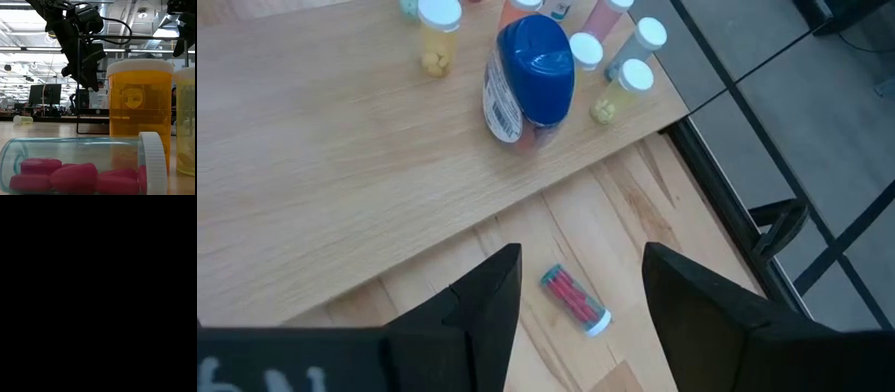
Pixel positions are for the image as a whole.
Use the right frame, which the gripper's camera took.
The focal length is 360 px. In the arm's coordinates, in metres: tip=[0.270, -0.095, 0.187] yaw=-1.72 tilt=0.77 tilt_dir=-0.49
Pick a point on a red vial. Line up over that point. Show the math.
Red vial: at (575, 296)
Going straight down, the gripper lands at: (499, 297)
Gap right in the image ≈ 0.069 m
Gap up in the image ≈ 0.004 m
Image right, in the arm's axes = (cos(yaw), sin(yaw)) = (cos(-1.72), sin(-1.72)) = (-0.149, -0.989)
Image up, in the arm's axes = (-sin(yaw), cos(yaw)) = (0.989, -0.149)
Move = gap right × image right + gap up × image up = 0.069 × (-0.149, -0.989) + 0.004 × (0.989, -0.149) = (-0.006, -0.069) m
Target = tip + move = (0.270, -0.095) + (-0.006, -0.069) = (0.264, -0.164) m
Distance to move = √((-0.006)² + (-0.069)²) = 0.069 m
Lined up already (within 0.02 m)? 0.069 ≥ 0.02, so no
